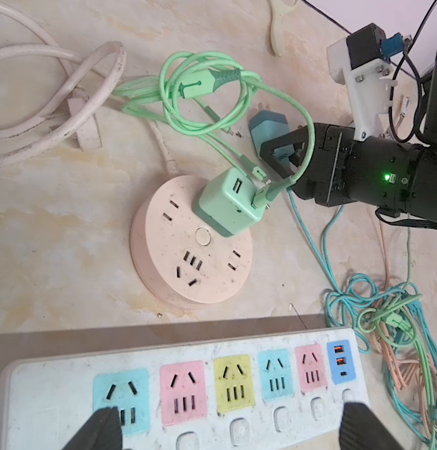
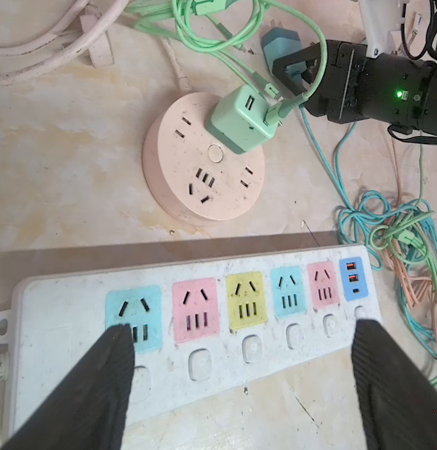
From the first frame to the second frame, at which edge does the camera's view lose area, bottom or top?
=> Top.
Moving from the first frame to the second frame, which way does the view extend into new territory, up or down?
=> Down.
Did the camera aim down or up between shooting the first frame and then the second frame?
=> Down.
